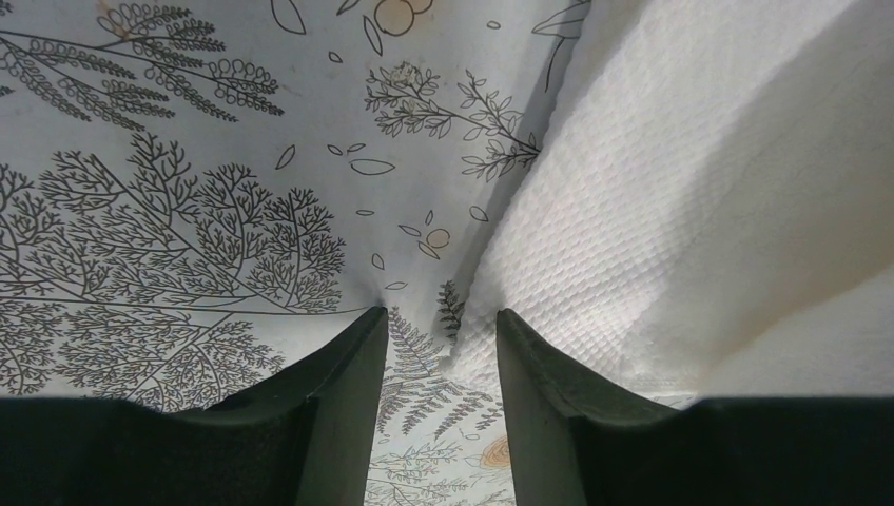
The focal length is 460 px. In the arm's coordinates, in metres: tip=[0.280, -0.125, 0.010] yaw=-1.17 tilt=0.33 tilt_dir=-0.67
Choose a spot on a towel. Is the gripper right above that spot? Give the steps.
Towel: at (697, 226)
Spot straight below the gripper: (435, 300)
Gap right in the image ≈ 0.094 m
Gap up in the image ≈ 0.017 m
Image right, in the arm's axes = (cos(yaw), sin(yaw)) = (cos(-1.17), sin(-1.17)) = (0.390, -0.921)
Image up, in the arm's axes = (-sin(yaw), cos(yaw)) = (0.921, 0.390)
Move = gap right × image right + gap up × image up = 0.094 × (0.390, -0.921) + 0.017 × (0.921, 0.390) = (0.052, -0.080) m
Target = tip + move = (0.280, -0.125) + (0.052, -0.080) = (0.332, -0.205) m
Distance to move = √(0.052² + (-0.080)²) = 0.095 m
Lined up (within 0.02 m)? 0.095 ≥ 0.02, so no
